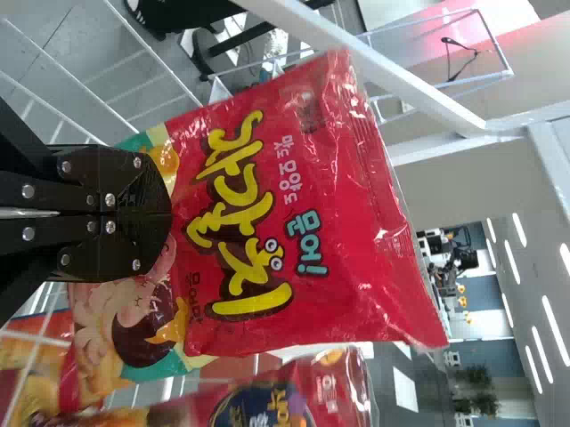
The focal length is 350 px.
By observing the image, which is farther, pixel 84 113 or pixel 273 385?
pixel 84 113

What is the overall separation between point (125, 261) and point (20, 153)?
0.050 metres

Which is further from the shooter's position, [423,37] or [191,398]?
[423,37]

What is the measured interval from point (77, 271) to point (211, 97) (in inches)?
90.11

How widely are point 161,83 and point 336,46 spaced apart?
193.7 cm

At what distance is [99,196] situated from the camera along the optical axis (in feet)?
0.386

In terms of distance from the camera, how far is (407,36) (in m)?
1.974

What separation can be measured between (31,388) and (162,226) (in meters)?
0.174

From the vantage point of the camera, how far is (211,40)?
2409 millimetres

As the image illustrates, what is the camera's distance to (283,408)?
229mm

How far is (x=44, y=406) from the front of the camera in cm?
21.9

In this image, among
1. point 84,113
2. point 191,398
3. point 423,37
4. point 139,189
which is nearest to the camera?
point 139,189

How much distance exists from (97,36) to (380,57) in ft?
5.839

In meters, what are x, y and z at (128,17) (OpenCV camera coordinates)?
(-0.818, -0.996, 1.775)

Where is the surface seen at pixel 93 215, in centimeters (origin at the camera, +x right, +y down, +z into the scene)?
(-6.6, 0.1, 11.7)

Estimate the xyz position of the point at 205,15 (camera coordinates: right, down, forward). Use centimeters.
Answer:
(-42.3, -99.6, 176.2)

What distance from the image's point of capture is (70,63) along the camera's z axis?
4.786ft

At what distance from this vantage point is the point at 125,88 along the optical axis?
1.694 meters

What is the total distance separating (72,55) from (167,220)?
1.707 metres

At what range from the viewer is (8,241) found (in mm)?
88

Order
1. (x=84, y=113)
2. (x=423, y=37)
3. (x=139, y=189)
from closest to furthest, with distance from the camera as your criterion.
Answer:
(x=139, y=189)
(x=84, y=113)
(x=423, y=37)

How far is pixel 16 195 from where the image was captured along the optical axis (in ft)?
0.297

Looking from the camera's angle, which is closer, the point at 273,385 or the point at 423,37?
the point at 273,385
